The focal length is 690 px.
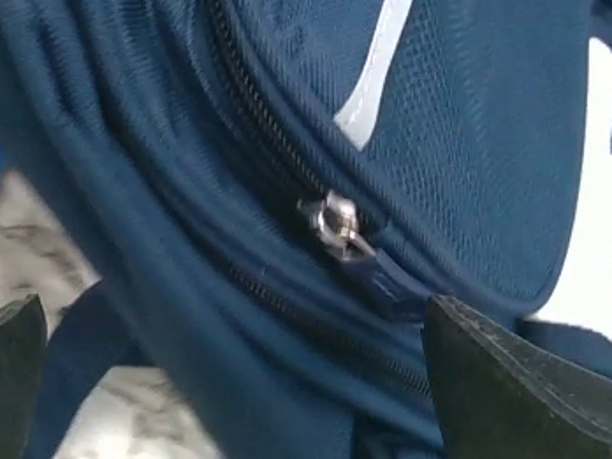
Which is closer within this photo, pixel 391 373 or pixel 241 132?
pixel 241 132

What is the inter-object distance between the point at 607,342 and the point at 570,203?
0.138ft

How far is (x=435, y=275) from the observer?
0.15 meters

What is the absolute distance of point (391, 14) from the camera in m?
0.15

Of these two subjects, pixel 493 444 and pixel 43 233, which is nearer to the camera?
pixel 493 444

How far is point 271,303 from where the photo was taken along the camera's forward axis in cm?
14.4

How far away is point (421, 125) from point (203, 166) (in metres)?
0.05

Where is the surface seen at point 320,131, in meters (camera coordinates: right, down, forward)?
(0.002, -0.018, 0.124)

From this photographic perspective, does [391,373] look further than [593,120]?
No

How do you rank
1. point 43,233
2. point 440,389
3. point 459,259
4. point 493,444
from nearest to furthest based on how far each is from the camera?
point 493,444 → point 440,389 → point 459,259 → point 43,233

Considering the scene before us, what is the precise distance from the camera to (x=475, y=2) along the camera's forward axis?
0.18m

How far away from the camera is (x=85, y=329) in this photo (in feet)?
0.80

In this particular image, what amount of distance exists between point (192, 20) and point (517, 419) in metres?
0.08

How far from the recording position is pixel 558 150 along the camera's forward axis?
203 millimetres

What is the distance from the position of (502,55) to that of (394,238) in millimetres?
75

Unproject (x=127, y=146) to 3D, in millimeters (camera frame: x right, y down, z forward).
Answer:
(-32, -15, 121)

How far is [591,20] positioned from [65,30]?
0.20 metres

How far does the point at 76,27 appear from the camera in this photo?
11.2 centimetres

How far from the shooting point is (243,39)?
116 mm

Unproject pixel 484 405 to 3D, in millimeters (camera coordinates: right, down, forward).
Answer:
(28, 28, 110)

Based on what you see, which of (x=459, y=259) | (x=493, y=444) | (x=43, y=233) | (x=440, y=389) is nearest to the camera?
(x=493, y=444)

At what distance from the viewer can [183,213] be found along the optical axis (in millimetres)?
128

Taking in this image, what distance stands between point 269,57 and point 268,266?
42 mm
